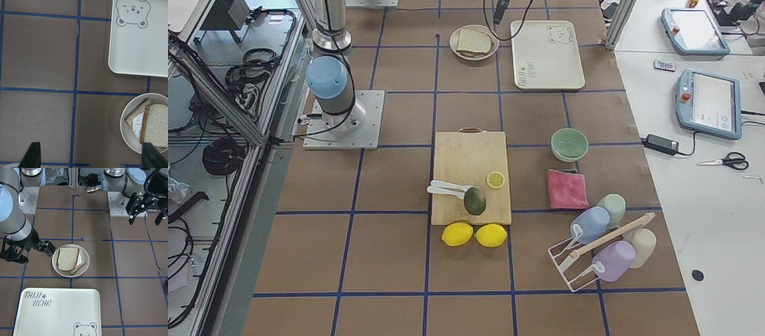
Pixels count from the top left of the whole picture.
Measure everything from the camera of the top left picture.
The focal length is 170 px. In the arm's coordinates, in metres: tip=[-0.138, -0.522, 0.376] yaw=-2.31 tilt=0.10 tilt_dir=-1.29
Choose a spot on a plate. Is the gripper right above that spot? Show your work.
Plate: pixel (127, 125)
Where the gripper would land: (74, 102)
Gap right in the picture ~ 0.169 m
Gap up in the picture ~ -0.079 m
Picture right, in the arm's axes = (cos(yaw), sin(yaw)) = (cos(-2.31), sin(-2.31)) = (-0.674, -0.739)
Picture up, in the arm's axes = (-sin(yaw), cos(yaw)) = (0.739, -0.674)
Move = gap right * picture right + gap up * picture up = 0.169 * (-0.674, -0.739) + (-0.079) * (0.739, -0.674) = (-0.172, -0.072) m
Target = tip + move = (-0.138, -0.522) + (-0.172, -0.072) = (-0.310, -0.594) m
Length of the move = sqrt((-0.172)**2 + (-0.072)**2) = 0.186 m
Lined up (within 0.02 m)? 0.186 >= 0.02, so no
